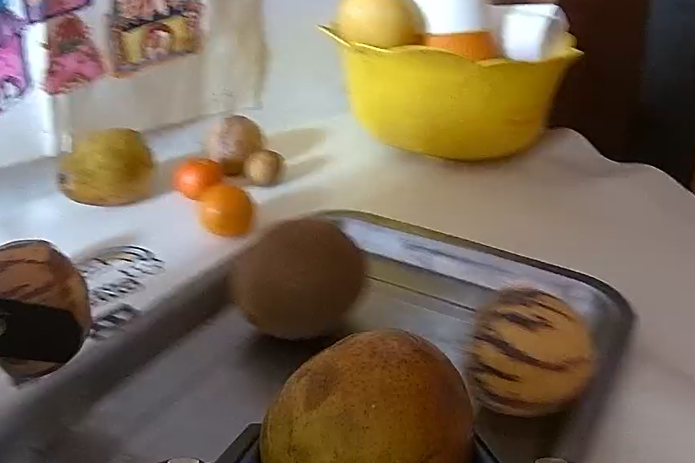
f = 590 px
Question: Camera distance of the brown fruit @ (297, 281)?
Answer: 261 millimetres

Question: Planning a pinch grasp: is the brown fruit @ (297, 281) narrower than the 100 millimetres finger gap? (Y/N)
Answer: Y

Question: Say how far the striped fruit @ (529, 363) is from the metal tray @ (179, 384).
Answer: 150 millimetres

